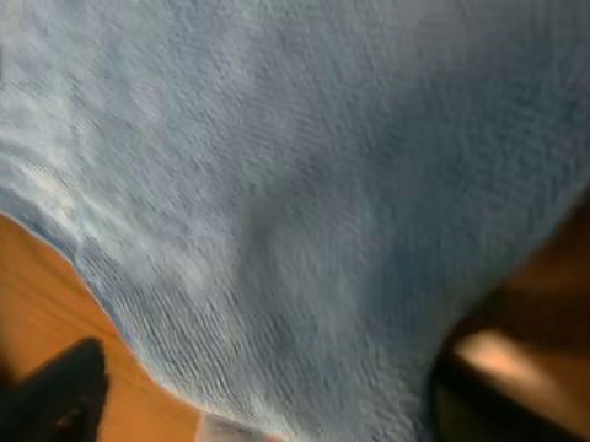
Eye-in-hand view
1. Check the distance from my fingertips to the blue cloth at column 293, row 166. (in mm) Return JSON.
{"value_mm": 50}
